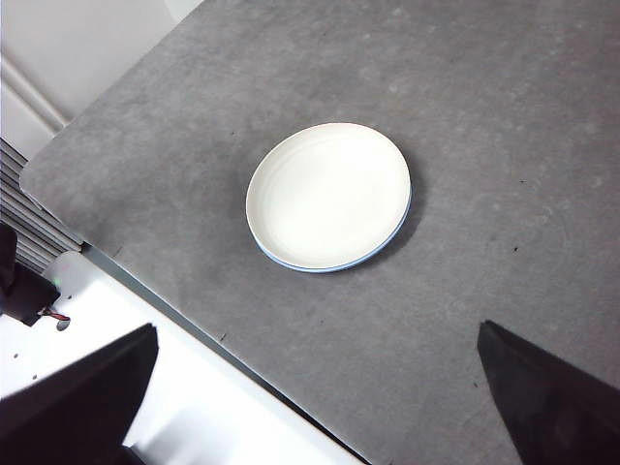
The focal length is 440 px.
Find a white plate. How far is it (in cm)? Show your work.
Pixel: (327, 199)
Endpoints: (253, 235), (403, 160)
Span in the image = √((403 - 253)² + (235 - 160)²) = 168 px
Real span ≈ 19.9 cm
Distance from the camera = focal length × real span / span in the image = 440 × 19.9 / 168 = 52.1 cm
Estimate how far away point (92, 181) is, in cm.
69.0
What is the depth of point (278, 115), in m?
0.66
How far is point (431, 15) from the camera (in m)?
0.69
